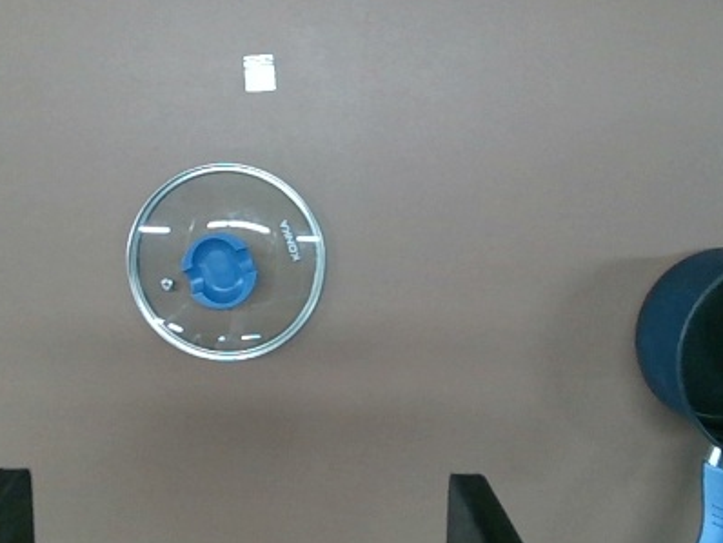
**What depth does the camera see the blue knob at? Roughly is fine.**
About 57 centimeters.

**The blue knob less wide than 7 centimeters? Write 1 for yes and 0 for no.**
1

